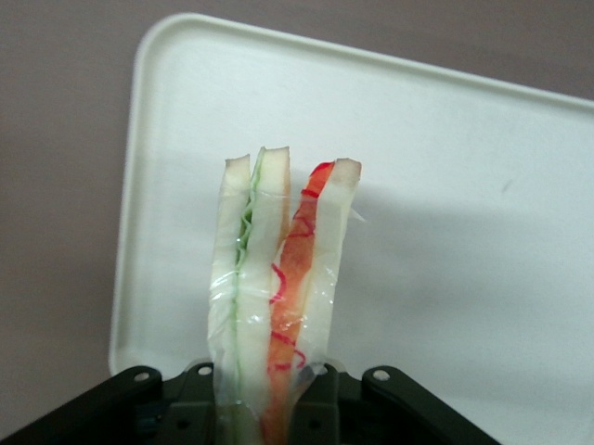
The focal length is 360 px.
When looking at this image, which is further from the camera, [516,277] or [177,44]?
[516,277]

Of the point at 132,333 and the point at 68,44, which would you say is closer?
the point at 68,44

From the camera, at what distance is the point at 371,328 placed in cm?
26.0

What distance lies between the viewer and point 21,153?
0.24 m

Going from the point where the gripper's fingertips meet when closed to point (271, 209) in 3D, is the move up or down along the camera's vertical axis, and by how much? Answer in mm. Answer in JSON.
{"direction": "up", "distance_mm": 58}

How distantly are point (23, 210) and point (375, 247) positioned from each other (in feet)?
0.80

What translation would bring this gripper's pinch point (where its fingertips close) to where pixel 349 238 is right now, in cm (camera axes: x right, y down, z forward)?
(4.6, -4.5, 8.1)

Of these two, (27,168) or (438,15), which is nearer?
(438,15)

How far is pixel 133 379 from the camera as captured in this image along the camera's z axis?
111 millimetres

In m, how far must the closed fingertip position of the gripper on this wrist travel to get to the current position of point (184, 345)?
0.13

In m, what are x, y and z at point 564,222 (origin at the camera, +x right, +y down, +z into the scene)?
(0.178, -0.003, 0.240)

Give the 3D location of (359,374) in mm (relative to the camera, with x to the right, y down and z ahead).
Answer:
(45, 110, 268)

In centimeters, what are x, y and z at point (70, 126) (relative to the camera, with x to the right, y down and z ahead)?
(-15.0, -6.6, 23.3)

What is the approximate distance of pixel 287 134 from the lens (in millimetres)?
230

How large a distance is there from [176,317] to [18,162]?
0.487ft

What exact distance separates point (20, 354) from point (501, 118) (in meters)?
0.38

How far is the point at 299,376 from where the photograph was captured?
0.336ft

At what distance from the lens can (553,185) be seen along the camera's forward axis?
23.5 cm

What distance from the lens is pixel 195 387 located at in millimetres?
108

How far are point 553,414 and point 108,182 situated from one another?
36.8 centimetres

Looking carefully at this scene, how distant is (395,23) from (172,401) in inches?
8.91

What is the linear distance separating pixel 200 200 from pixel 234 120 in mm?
57

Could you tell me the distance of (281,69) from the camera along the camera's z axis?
22.1cm

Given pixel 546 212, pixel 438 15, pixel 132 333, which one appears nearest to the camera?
pixel 438 15

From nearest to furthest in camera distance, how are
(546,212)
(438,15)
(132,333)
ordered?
(438,15), (546,212), (132,333)

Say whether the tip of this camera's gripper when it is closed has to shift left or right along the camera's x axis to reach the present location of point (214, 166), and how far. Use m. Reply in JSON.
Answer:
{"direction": "left", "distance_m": 0.043}

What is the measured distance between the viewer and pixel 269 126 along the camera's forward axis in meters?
0.23
